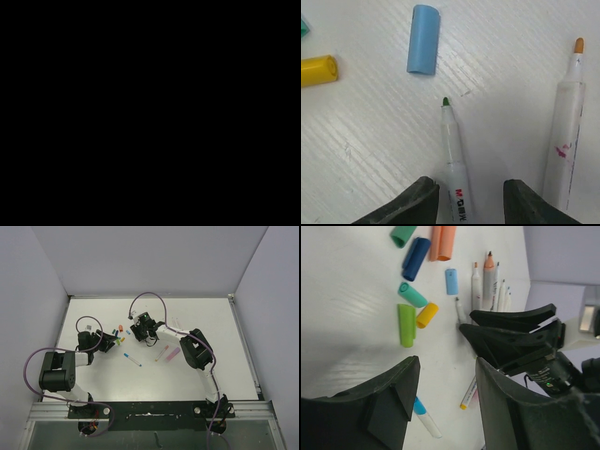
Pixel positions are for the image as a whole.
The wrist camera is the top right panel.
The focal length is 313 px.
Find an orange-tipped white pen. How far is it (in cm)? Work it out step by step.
Position in the image: (565, 132)
Opposite edges: (552, 121), (579, 125)
Size in pixels = sqrt((579 - 552)^2 + (125 - 121)^2) = 27 px
Physical size ≈ 1.3 cm
Distance from the camera = focal length * physical size / size in pixels = 313 * 1.3 / 27 = 15.1 cm
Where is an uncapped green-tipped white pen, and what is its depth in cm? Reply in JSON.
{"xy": [459, 171], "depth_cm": 15.2}
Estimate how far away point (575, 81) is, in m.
0.145
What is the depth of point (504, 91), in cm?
15.2
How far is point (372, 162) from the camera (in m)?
0.157
